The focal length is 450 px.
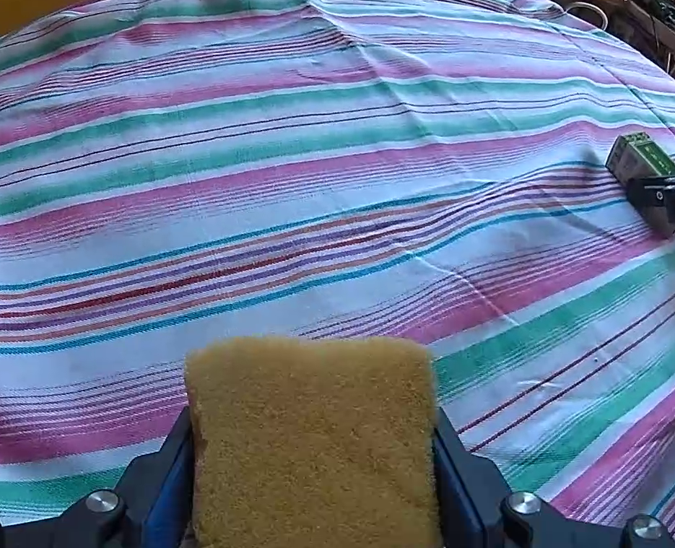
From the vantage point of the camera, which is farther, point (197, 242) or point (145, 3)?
point (145, 3)

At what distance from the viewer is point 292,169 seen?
0.204 meters

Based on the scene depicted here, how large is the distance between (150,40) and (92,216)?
6.73 inches

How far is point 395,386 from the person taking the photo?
10.2cm

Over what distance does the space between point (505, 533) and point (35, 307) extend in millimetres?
164

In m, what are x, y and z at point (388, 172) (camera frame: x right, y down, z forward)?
(0.025, -0.050, 0.213)

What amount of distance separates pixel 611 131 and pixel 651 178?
10.1cm

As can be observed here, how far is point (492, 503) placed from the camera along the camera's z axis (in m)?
0.073

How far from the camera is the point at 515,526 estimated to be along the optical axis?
0.067 m

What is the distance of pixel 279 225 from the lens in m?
0.181

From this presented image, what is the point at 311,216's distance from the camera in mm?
187

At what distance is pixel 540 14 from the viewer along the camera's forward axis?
502 millimetres

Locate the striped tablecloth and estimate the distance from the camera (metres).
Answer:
(250, 169), 0.199 metres

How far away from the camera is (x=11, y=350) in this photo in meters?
0.123

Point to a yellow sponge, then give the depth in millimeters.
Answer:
(315, 450), 93 millimeters

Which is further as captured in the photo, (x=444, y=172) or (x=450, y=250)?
(x=444, y=172)

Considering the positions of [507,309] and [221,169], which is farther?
[221,169]

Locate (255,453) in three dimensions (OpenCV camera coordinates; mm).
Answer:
(-18, 40, 91)

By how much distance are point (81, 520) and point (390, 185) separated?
0.603ft
